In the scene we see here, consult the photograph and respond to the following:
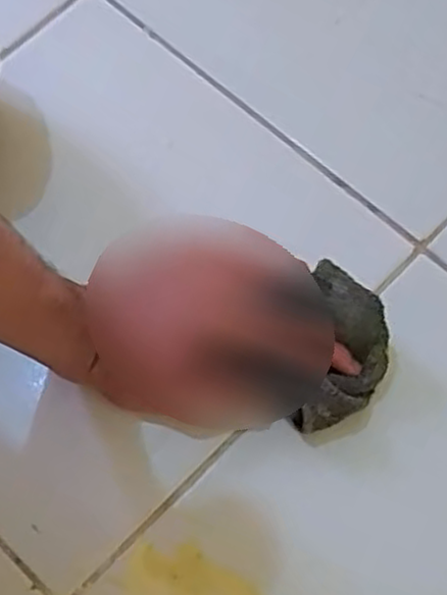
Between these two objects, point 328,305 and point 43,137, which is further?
point 43,137

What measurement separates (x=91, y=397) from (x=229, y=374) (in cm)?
8.7

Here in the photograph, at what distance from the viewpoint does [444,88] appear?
58.1 cm

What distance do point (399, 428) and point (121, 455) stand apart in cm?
15.9

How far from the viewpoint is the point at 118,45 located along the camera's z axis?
537 millimetres

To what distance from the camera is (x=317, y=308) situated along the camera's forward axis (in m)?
0.40

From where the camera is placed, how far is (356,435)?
1.380ft

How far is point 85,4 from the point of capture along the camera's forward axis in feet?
1.82

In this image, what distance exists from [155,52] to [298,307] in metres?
0.23

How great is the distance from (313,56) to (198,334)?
11.97 inches

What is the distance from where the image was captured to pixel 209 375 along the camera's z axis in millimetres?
409

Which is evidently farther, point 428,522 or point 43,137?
point 43,137

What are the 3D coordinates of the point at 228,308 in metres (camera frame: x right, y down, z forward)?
(0.003, 0.007, 0.402)

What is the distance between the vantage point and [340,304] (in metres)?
0.41

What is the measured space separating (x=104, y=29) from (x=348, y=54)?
0.18m

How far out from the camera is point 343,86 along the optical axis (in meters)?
0.61

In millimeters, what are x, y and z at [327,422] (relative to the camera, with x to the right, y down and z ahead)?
(57, 69, 405)

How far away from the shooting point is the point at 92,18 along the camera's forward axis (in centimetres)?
54.7

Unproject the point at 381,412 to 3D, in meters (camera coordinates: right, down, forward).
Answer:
(0.090, 0.066, 0.424)

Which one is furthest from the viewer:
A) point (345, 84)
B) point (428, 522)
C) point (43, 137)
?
point (345, 84)

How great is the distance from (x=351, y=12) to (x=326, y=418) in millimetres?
346

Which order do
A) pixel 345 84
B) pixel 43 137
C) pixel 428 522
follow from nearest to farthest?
pixel 428 522, pixel 43 137, pixel 345 84
